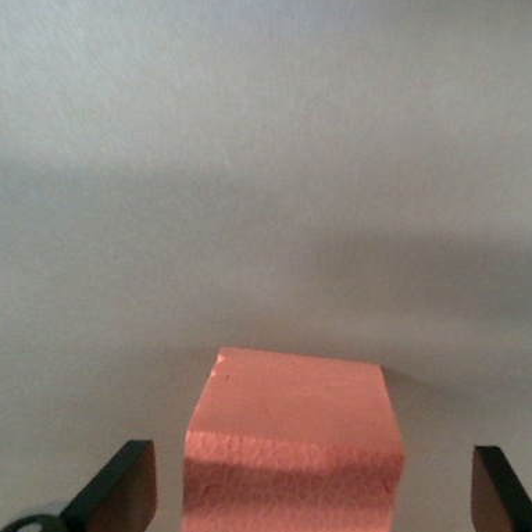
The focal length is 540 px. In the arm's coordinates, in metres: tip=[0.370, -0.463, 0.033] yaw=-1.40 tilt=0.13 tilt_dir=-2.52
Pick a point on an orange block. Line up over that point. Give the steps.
Orange block: at (293, 478)
Going straight down, the gripper lands at: (315, 473)
Offset right in the image ≈ -0.005 m
Offset up in the image ≈ 0.011 m
Image right, in the arm's axes = (cos(yaw), sin(yaw)) = (cos(-1.40), sin(-1.40)) = (0.170, -0.985)
Image up, in the arm's axes = (-sin(yaw), cos(yaw)) = (0.985, 0.170)
Move = offset right × image right + offset up × image up = -0.005 × (0.170, -0.985) + 0.011 × (0.985, 0.170) = (0.010, 0.007) m
Target = tip + move = (0.370, -0.463) + (0.010, 0.007) = (0.380, -0.456) m
Length of the move = √(0.010² + 0.007²) = 0.012 m
Lined up already (within 0.02 m)? 0.012 < 0.02, so yes
